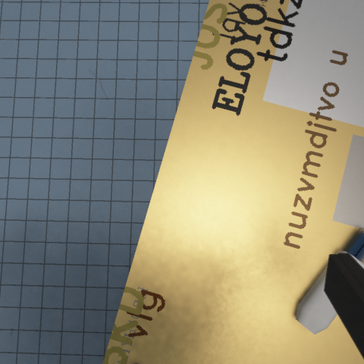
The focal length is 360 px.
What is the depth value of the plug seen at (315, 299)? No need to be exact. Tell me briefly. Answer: Estimated at 166 mm.
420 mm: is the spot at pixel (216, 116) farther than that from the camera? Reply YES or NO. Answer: NO
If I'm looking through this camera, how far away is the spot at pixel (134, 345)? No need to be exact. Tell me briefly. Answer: Approximately 176 mm.
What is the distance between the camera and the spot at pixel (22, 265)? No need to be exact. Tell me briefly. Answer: 183 mm or so.
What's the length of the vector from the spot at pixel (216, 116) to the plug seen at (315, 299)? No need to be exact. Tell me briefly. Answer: Best guess: 100 mm.
